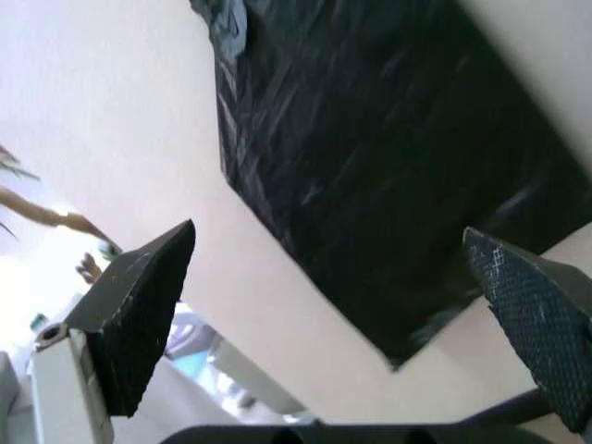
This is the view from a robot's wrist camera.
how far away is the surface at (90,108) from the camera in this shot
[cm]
approx. 53.9 cm
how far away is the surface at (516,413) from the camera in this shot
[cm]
approx. 58.0 cm
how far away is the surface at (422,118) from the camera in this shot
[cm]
approx. 34.5 cm
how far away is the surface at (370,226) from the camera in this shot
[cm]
approx. 42.8 cm
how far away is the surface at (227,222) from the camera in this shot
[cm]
approx. 57.4 cm
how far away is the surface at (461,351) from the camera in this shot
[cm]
approx. 55.2 cm
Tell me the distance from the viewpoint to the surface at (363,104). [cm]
approx. 36.0 cm
